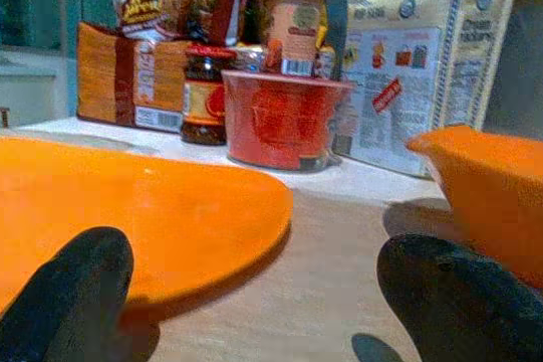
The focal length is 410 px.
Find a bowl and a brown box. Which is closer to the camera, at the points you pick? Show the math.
Bowl: at (493, 177), depth: about 15.7 cm
Brown box: at (129, 77), depth: about 50.8 cm
Comparison: 15.7 < 50.8
Answer: bowl
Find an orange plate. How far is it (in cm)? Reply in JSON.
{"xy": [199, 222], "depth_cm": 20.9}
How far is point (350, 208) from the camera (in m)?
0.283
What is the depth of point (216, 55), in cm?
43.7
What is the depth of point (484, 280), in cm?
7.1
